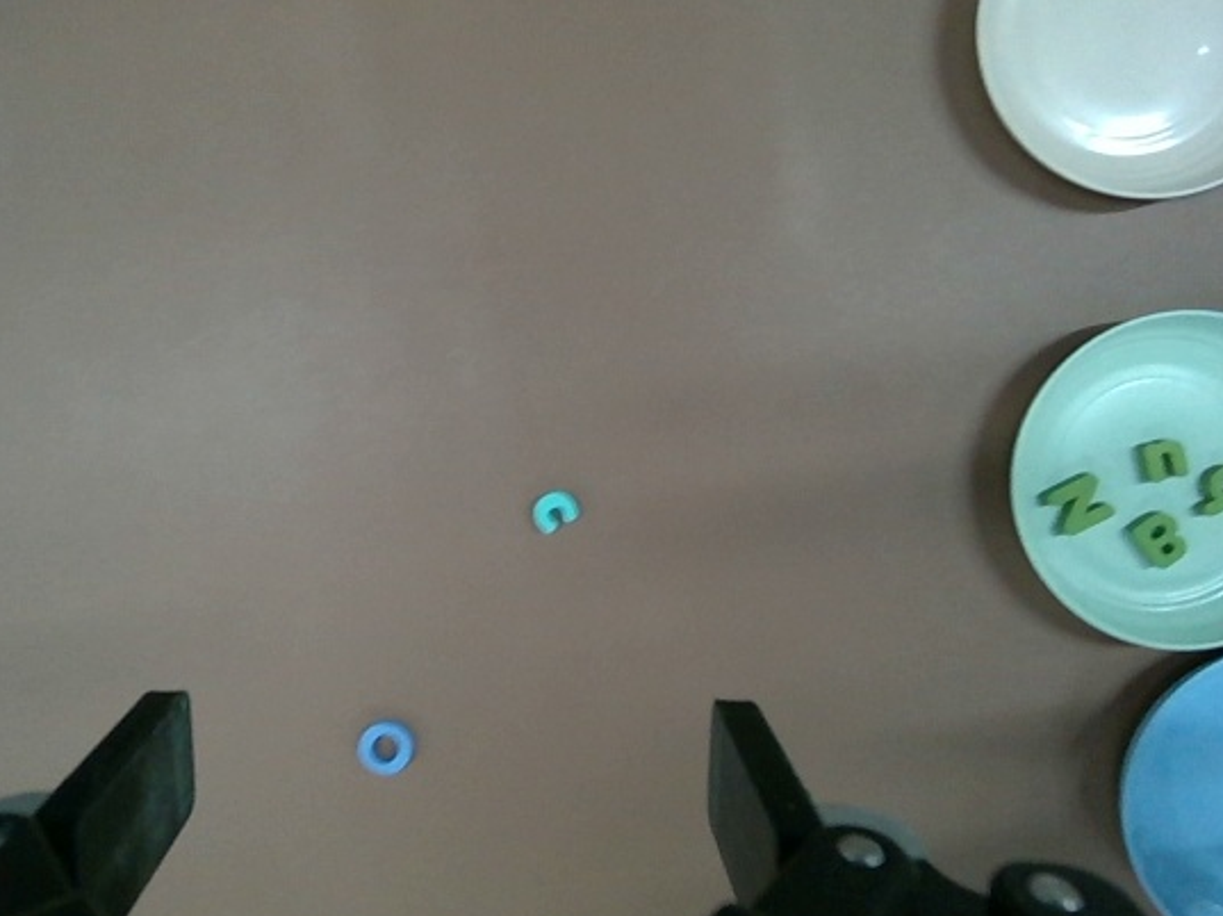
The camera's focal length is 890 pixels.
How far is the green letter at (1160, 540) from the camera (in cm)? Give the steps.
Real span ≈ 3.4 cm
Opposite edges: (1143, 515), (1174, 562)
Apparent span = √((1174 - 1143)² + (562 - 515)²) = 56 px
Distance from the camera = focal length × real span / apparent span = 890 × 3.4 / 56 = 54.0 cm
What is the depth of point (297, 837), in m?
0.559
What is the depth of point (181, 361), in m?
0.554
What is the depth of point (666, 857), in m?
0.550
